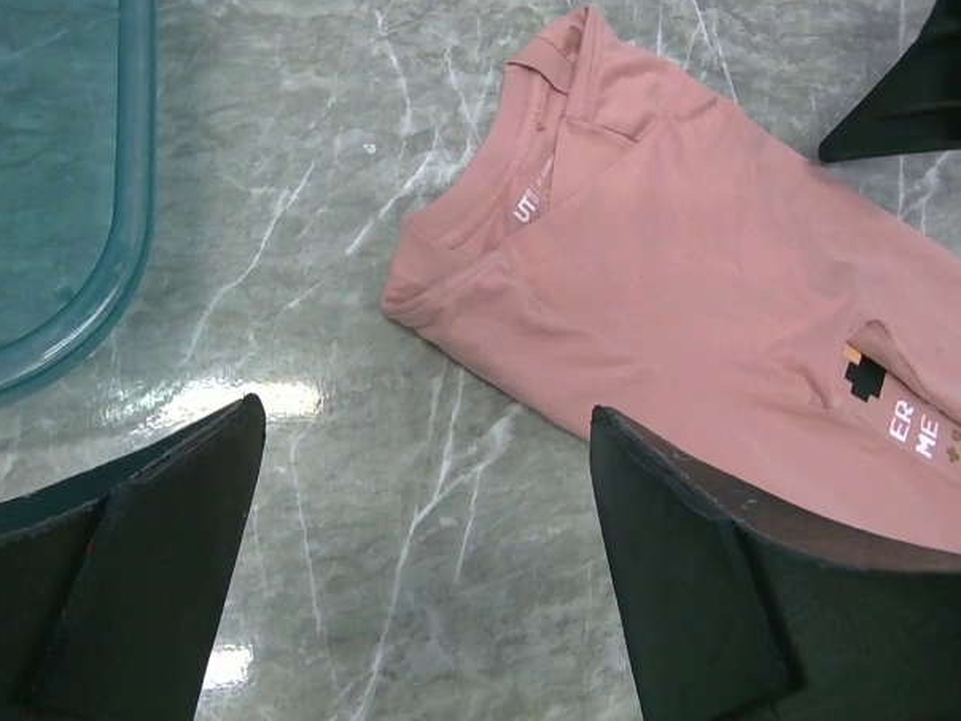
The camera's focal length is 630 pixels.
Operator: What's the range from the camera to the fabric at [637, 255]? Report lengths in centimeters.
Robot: The photo places the fabric at [637, 255] at a depth of 37.4 cm.
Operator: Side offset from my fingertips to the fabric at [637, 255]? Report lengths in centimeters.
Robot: The side offset from the fingertips to the fabric at [637, 255] works out to 11.6 cm right.
